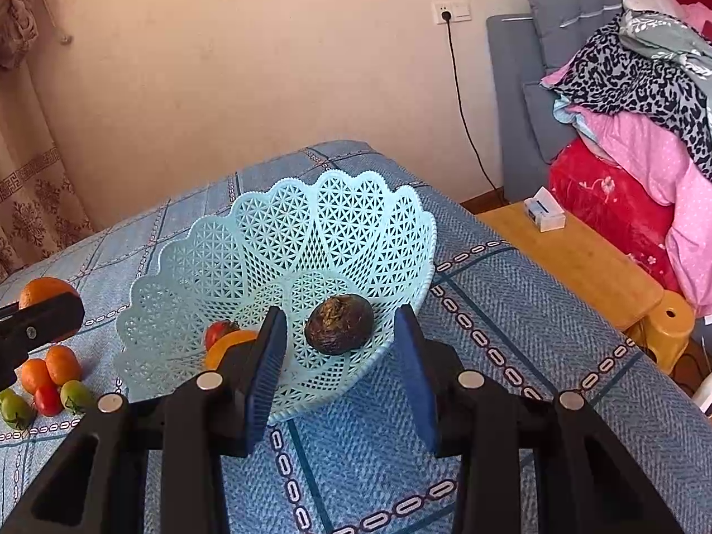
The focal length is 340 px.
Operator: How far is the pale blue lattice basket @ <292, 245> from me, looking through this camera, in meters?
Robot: Around 0.291 m.
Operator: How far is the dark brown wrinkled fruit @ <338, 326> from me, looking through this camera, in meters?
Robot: Around 0.184 m.
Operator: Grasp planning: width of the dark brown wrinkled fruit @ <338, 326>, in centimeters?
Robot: Maybe 3.9 cm.
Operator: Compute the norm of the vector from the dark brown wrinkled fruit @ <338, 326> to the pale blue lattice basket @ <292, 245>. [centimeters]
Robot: Roughly 12.0 cm.
